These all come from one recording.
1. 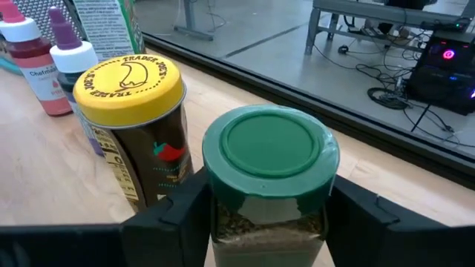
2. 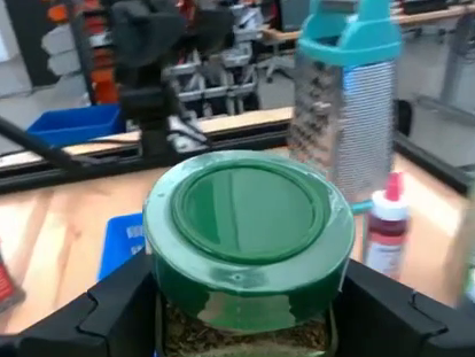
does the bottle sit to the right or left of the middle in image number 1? Left
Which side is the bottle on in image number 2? Right
